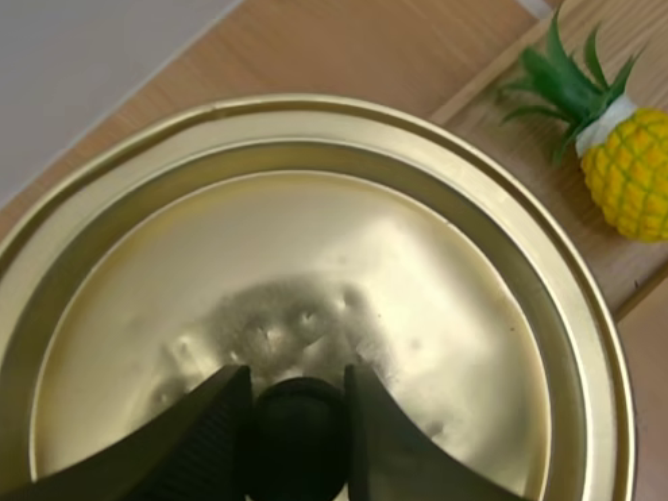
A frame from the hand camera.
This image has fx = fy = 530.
the gold lid at (293, 324) / the yellow toy pineapple at (643, 162) distance:
0.223 metres
farther-by the spot at pixel (533, 47) vs the yellow toy pineapple at (643, 162):
0.076 metres
the spot at pixel (69, 34) z distance from camera:
0.262 metres
